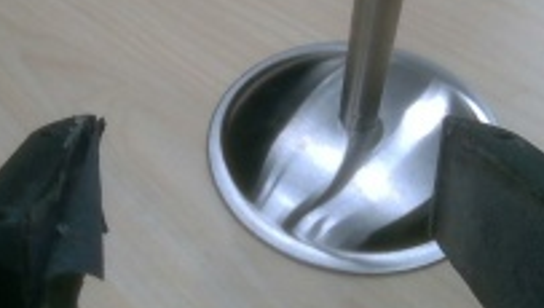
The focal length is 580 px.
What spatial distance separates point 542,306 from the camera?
78 mm

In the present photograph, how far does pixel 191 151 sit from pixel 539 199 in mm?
232

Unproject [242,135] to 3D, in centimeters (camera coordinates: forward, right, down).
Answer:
(29.7, -1.6, -1.0)

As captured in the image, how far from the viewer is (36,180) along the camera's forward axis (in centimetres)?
7.4

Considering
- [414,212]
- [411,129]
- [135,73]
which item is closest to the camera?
[414,212]

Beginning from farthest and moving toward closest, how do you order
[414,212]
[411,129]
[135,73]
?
[135,73], [411,129], [414,212]

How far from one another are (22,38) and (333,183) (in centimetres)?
21.6

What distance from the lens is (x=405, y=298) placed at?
0.254 metres

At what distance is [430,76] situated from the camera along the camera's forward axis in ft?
1.052

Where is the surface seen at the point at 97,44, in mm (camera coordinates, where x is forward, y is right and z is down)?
(346, -107, -68)

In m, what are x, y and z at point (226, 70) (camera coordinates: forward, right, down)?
(0.332, -0.027, -0.048)

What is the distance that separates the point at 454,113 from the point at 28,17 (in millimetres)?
266

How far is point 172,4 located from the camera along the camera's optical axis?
369 mm

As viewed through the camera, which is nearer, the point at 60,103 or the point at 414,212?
the point at 414,212

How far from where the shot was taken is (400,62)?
0.328 metres

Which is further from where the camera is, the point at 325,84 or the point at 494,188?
the point at 325,84

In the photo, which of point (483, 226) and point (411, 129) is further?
point (411, 129)

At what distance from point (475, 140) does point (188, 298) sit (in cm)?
18.3

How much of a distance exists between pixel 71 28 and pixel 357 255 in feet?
0.743

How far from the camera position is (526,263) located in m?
0.081

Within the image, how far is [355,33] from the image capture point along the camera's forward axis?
0.804 ft

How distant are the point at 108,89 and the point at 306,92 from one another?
11.2 centimetres

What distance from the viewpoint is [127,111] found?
0.314 metres
